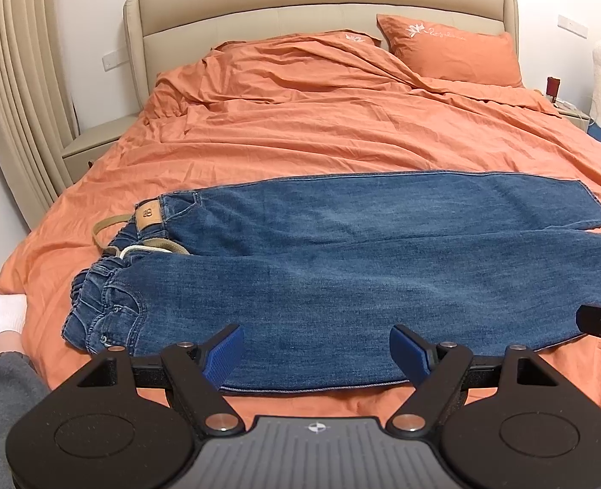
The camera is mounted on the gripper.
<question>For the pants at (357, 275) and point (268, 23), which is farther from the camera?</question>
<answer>Point (268, 23)</answer>
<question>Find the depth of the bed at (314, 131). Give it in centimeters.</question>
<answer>75 cm</answer>
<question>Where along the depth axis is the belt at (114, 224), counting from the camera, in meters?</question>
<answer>0.52 m</answer>
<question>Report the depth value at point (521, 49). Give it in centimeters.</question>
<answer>122 cm</answer>
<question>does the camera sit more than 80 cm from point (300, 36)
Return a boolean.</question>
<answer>True</answer>
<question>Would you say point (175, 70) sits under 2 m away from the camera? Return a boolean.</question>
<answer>True</answer>
